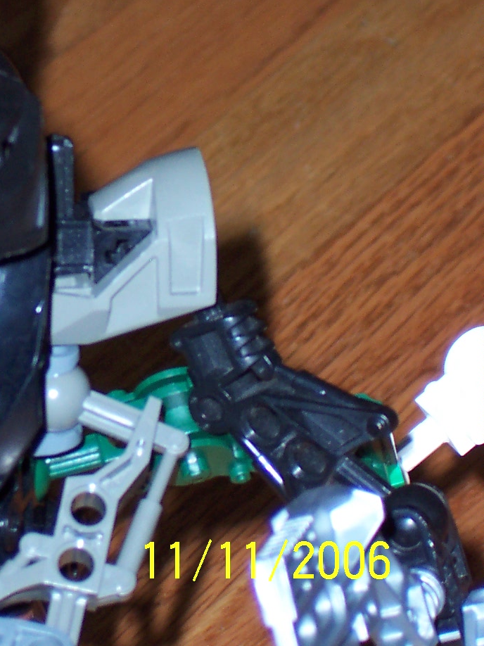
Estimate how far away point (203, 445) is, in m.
0.721
